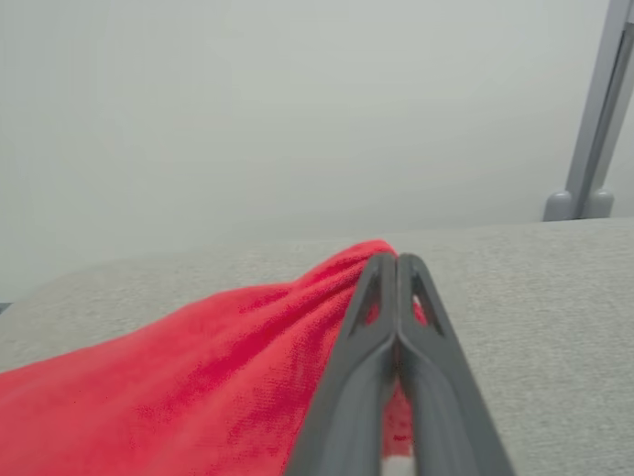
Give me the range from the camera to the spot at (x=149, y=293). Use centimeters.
35.9 centimeters

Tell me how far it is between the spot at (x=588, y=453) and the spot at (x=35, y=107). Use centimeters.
70.0 centimeters

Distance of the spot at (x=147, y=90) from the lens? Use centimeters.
60.5 centimeters

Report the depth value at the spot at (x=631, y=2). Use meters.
0.487 meters

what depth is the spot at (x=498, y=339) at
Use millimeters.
265 millimeters

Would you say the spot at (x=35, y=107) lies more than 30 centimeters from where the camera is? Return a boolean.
true

